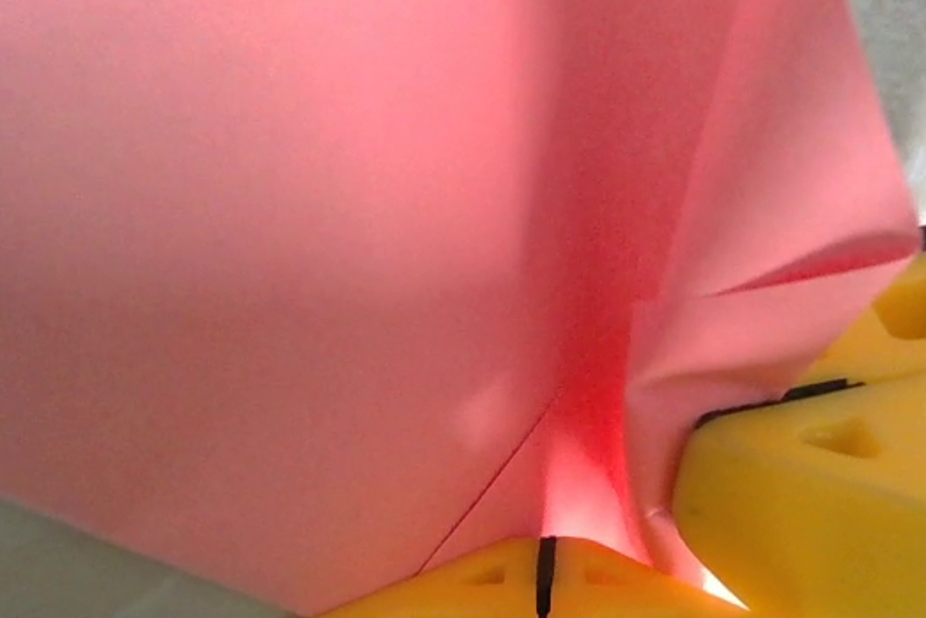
left or right of the jaws: the paper at (379, 188)
A. right
B. left
B
